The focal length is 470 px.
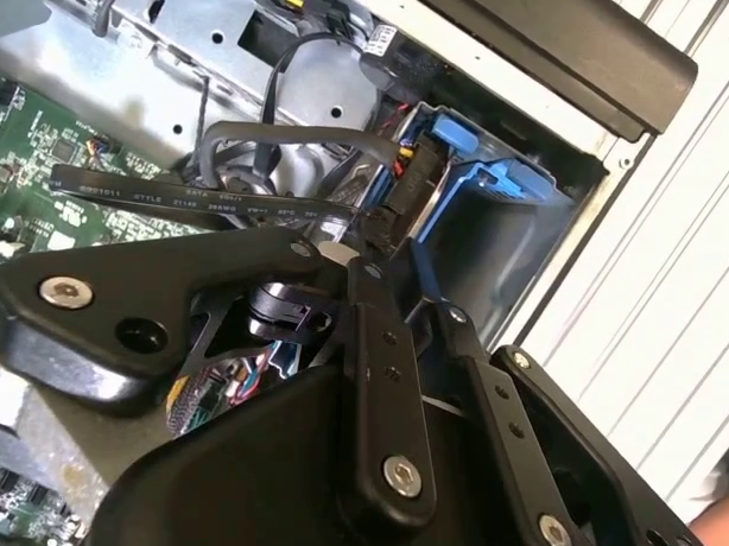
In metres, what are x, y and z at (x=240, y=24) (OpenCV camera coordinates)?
(-0.055, -0.111, 0.207)

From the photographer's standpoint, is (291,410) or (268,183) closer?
(291,410)

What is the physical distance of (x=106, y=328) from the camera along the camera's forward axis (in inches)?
2.62

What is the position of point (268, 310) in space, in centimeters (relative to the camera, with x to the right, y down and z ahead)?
(-2.4, 0.9, 11.6)

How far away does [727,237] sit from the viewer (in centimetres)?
33.6

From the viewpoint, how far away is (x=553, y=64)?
15.0cm

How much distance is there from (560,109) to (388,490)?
13.8 cm

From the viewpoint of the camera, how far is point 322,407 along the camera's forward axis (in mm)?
79

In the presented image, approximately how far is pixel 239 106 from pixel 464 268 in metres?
0.176

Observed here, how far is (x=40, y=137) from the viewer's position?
0.285 metres

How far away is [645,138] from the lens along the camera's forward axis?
156 millimetres

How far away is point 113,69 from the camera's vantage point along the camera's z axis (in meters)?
0.291

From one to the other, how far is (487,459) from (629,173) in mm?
127

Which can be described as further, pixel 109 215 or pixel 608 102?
pixel 109 215

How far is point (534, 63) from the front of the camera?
0.491 feet

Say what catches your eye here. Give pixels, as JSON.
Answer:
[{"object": "dark cable connector", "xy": [395, 207]}]

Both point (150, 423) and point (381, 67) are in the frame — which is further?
point (381, 67)

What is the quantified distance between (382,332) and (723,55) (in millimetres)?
366
